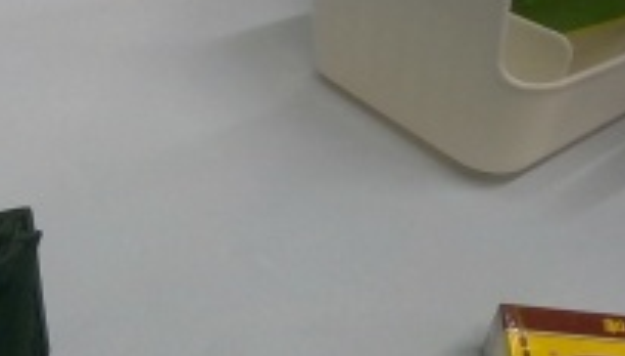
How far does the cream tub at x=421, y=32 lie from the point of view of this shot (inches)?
10.8
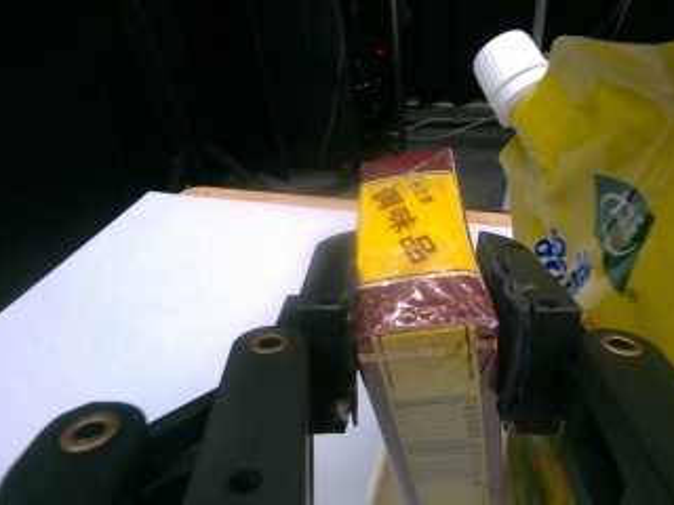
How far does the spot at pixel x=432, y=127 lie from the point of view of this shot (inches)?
77.4
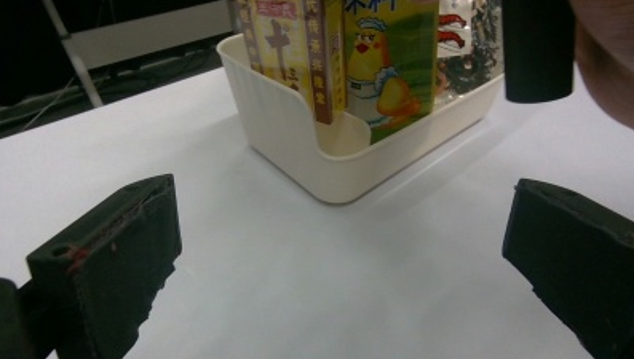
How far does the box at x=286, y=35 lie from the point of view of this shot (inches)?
8.6
